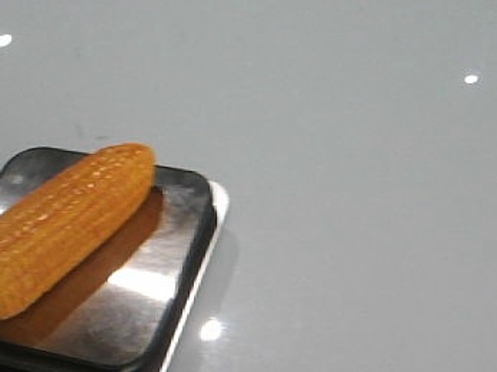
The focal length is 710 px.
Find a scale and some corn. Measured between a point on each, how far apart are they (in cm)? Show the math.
Scale: at (95, 342), depth ~ 36.3 cm
Corn: at (17, 253), depth ~ 35.1 cm
Difference in the image plane ~ 5.8 cm
Depth difference = 36.3 - 35.1 = 1.2 cm
Total distance = sqrt(difference in the image plane**2 + depth difference**2) = sqrt(5.8**2 + 1.2**2) = 5.9 cm
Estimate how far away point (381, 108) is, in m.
0.515
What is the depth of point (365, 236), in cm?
44.3
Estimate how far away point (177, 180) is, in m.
0.428
